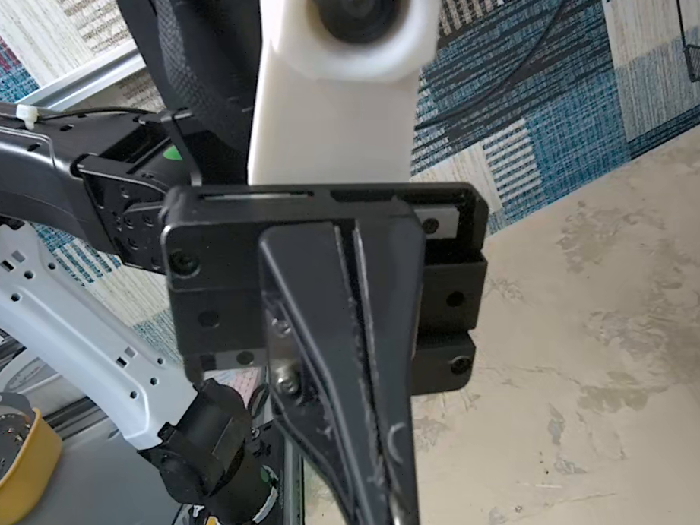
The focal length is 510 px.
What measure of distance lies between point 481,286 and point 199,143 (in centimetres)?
14.3

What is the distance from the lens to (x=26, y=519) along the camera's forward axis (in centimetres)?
74.3

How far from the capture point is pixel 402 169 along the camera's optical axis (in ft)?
0.531

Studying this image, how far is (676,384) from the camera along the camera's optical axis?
409 millimetres

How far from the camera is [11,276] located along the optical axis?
411 mm

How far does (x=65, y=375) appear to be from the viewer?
0.439m

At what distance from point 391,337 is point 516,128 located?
67.4cm

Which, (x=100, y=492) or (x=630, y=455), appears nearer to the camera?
(x=630, y=455)

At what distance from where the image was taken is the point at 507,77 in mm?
692

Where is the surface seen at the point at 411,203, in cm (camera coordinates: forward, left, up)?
(16.8, -2.1, 1.8)

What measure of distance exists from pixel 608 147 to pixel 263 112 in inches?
29.36

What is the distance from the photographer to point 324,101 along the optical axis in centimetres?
14.1

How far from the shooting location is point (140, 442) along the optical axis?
0.450m

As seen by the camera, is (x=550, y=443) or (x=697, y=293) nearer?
(x=550, y=443)

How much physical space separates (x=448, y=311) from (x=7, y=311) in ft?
1.210

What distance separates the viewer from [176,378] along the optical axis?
1.549 ft

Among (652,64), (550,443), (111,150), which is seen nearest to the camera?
(111,150)

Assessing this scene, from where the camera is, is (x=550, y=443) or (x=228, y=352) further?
(x=550, y=443)

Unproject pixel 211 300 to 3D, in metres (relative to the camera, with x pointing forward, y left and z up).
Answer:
(0.159, 0.040, -0.011)

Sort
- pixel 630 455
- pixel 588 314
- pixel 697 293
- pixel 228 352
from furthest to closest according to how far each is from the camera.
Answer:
pixel 588 314 > pixel 697 293 > pixel 630 455 > pixel 228 352

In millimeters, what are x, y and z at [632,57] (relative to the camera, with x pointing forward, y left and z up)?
(691, -402, 271)

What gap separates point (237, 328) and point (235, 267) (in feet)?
0.084

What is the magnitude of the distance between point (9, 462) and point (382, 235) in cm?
86.3
